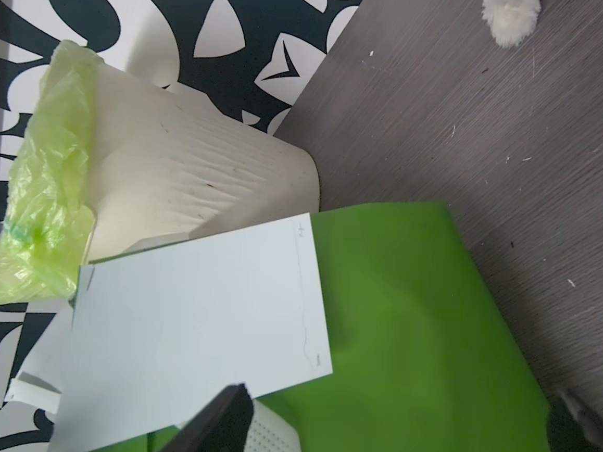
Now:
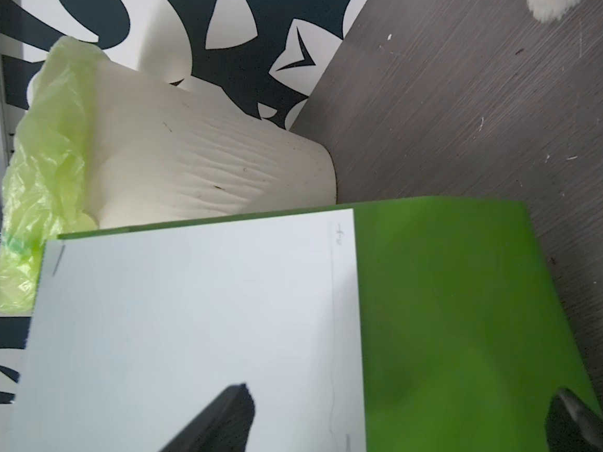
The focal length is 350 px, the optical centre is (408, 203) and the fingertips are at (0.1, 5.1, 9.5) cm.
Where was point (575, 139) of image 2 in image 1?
[529, 143]
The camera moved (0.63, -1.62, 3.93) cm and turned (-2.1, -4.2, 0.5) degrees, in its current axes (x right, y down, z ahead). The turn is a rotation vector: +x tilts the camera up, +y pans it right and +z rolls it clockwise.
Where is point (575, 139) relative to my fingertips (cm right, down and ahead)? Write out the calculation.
In image 1: (529, 143)
Lens distortion: small
With the camera's turn undone = (529, 143) rotated by (2.1, 4.2, -0.5) degrees = (559, 127)
Shift in x = 559 - 575 = -16 px
Pixels from centre = 559 - 408 = 151 px
Depth = (focal length · move right - pixels from centre · move ahead) / shift = (350 · 0.63 - 151 · 3.93) / (-16) = (220.5 - 593.43) / (-16) = -372.93 / (-16) = 23.3 cm
Right of the camera ≈ 11.2 cm
Down from the camera ≈ -4.0 cm
From the fingertips = (right, down, depth) - fingertips = (11.2, -4.0, 23.3) - (0.1, 5.1, 9.5) = (11.1, -9.1, 13.8) cm
Between the fingers? no
